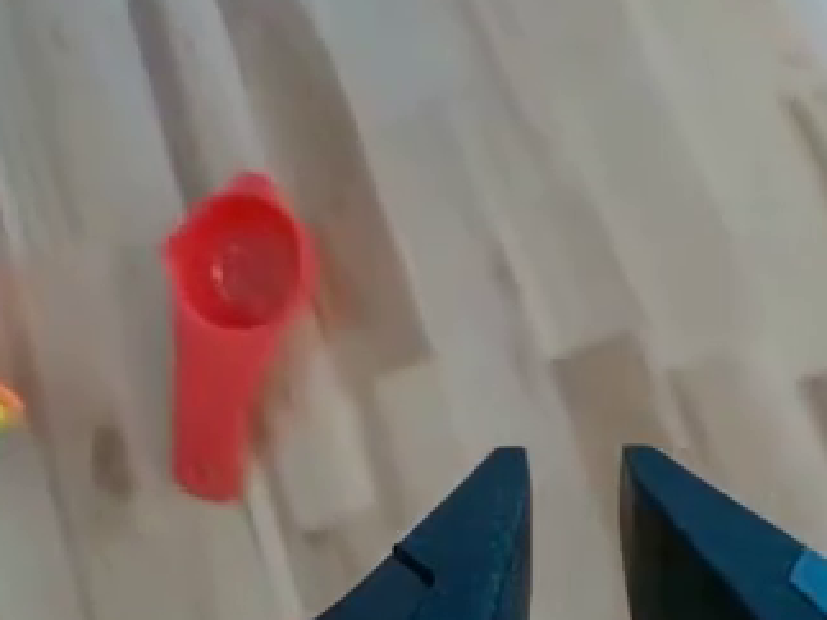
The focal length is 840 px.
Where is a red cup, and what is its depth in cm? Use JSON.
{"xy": [241, 267], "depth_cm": 36.5}
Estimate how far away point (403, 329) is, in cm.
36.2
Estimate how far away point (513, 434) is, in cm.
34.8
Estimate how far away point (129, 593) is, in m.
0.36
